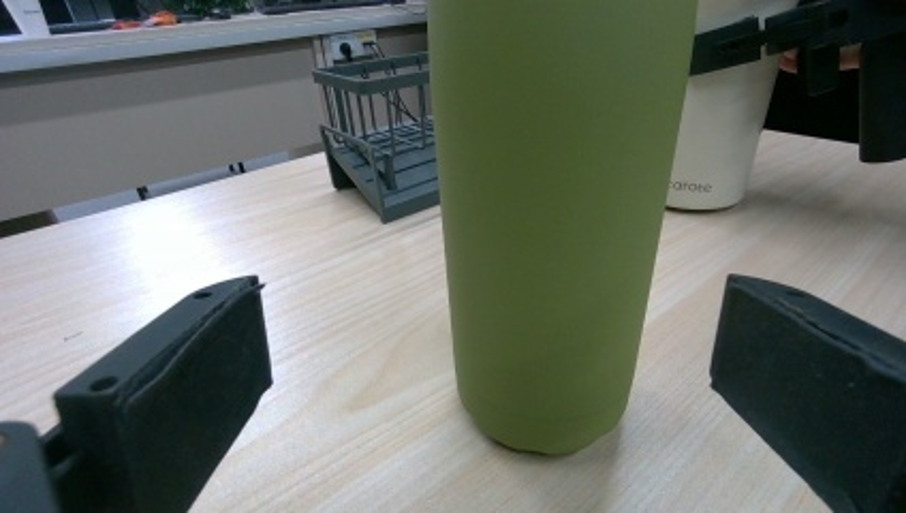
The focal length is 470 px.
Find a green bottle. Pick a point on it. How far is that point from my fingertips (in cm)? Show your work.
Where the fingertips would meet: at (492, 287), depth ≈ 11.4 cm
Green bottle: at (558, 73), depth ≈ 10.3 cm
Forward = object depth - fingertip depth = 10.3 - 11.4 = -1.1 cm
Right of the fingertips ≈ 1.4 cm
Down from the fingertips ≈ -4.8 cm
Total distance = √(forward² + right² + down²) = √((-1.1)² + 1.4² + (-4.8)²) = 5.1 cm
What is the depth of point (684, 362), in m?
0.21
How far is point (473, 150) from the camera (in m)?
0.12
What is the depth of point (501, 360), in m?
0.15
